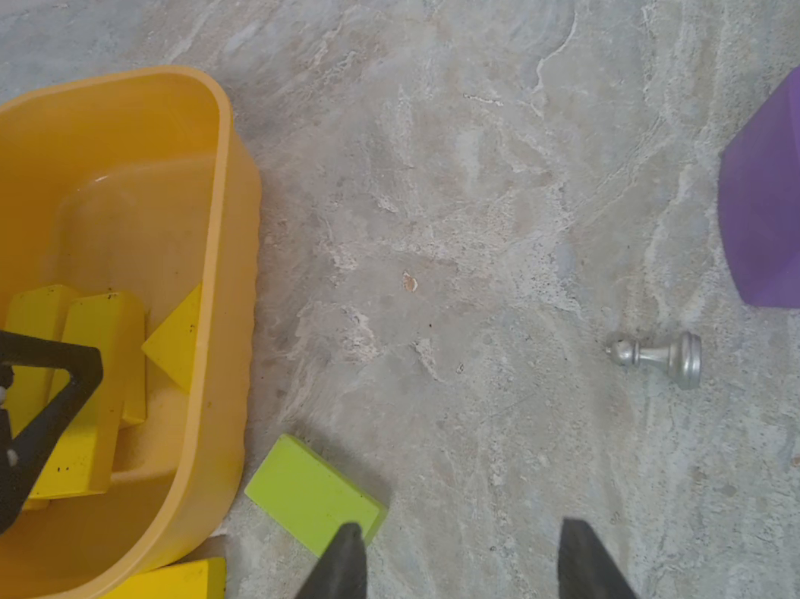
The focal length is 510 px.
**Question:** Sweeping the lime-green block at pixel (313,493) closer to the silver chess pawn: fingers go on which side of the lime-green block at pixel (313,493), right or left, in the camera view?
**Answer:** left

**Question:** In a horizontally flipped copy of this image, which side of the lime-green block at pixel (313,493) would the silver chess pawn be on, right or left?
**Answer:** left

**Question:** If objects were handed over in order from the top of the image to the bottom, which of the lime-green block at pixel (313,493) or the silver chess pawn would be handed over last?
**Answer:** the lime-green block

